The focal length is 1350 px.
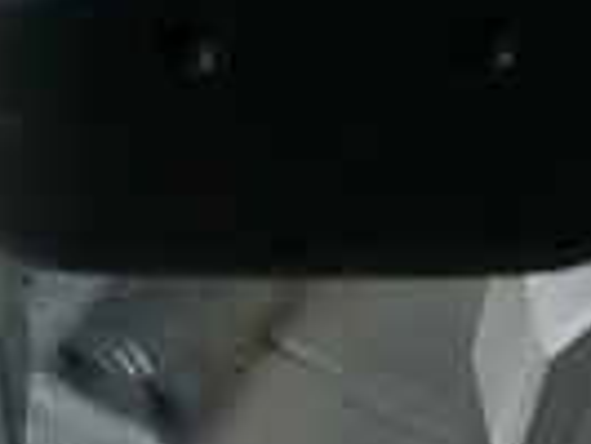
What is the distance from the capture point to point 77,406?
1.230ft

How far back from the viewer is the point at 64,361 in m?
0.38

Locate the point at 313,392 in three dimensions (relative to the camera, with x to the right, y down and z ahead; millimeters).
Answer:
(5, 49, 386)

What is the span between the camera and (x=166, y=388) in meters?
0.38

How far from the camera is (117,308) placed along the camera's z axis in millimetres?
397

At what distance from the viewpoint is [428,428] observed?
380mm

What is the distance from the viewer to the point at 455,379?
392mm

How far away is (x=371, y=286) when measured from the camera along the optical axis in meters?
0.41

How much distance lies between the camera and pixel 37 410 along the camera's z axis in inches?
14.67

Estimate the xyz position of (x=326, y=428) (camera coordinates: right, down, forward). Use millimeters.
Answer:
(9, 58, 378)

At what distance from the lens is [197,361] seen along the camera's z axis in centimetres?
38.6
